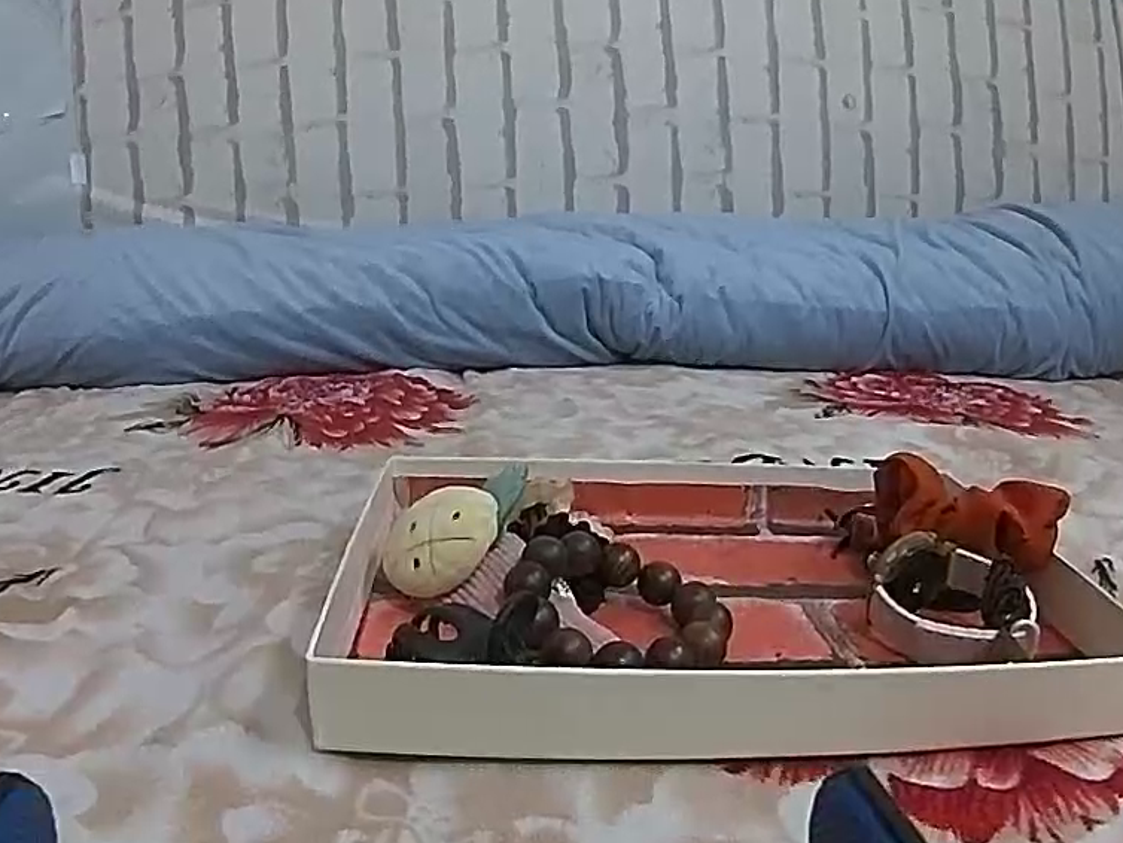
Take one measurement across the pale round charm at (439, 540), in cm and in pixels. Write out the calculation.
Actual span ≈ 5.5 cm
Endpoints: (400, 592), (480, 488)
Span in pixels = √((480 - 400)² + (592 - 488)²) = 131 px
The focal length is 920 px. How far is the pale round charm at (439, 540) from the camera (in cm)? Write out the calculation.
Distance = focal length × actual span / span in pixels = 920 × 5.5 / 131 = 38.6 cm
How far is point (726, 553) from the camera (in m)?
0.45
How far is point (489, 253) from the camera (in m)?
0.92
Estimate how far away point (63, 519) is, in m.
0.54
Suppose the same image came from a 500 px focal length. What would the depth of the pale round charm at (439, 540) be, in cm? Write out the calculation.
Distance = focal length × actual span / span in pixels = 500 × 5.5 / 131 = 21.0 cm
